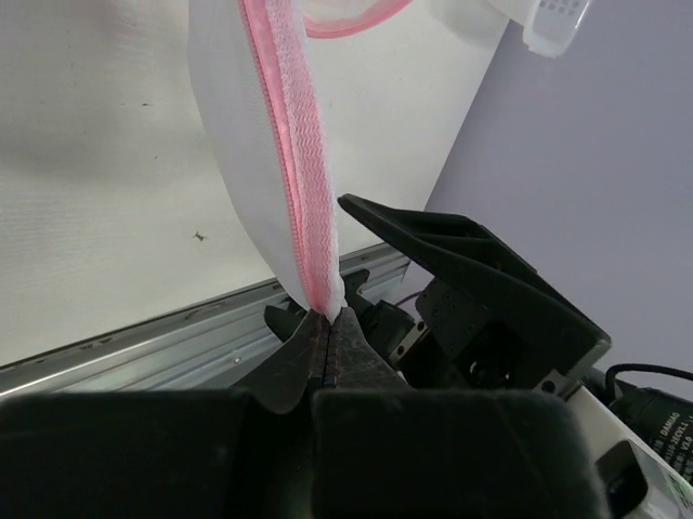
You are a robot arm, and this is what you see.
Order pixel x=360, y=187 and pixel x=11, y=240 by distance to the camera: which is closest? pixel x=11, y=240
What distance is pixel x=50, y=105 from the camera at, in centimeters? 20.8 centimeters
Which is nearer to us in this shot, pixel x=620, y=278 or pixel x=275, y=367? pixel x=275, y=367
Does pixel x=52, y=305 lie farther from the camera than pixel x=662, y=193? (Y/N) N
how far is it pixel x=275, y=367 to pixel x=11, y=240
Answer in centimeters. 21.9 centimeters
